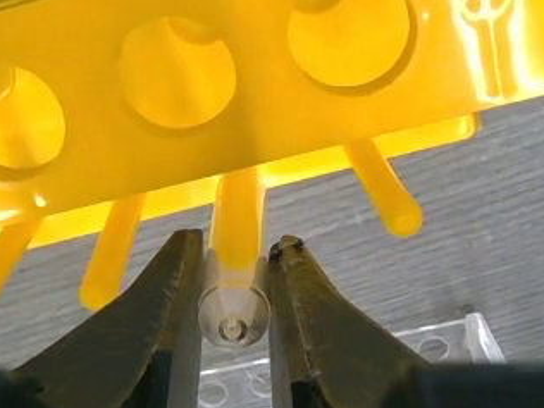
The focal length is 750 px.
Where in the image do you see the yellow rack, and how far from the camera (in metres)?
(267, 109), 0.131 metres

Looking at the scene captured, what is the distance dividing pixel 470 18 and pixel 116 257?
9.3cm

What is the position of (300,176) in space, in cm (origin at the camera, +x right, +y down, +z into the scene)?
(0.8, -0.8, 22.4)

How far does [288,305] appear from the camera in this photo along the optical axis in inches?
4.13

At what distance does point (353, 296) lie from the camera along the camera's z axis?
251 millimetres

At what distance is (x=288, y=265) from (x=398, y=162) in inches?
4.66

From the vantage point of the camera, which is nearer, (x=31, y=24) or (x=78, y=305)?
(x=31, y=24)

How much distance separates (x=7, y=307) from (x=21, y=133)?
0.13 m

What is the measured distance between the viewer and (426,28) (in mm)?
125

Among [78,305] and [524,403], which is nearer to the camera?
[524,403]

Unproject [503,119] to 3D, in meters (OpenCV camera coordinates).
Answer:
(0.071, -0.026, 0.228)

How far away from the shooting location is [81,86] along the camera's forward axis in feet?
0.42

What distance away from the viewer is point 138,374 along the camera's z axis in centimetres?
7.9

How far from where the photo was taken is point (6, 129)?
0.441 ft

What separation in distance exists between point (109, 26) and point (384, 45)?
48mm

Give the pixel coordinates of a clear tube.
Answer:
(233,317)

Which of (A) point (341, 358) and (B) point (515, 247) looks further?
(B) point (515, 247)

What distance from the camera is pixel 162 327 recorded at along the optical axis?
96 millimetres

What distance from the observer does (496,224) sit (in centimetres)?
24.2
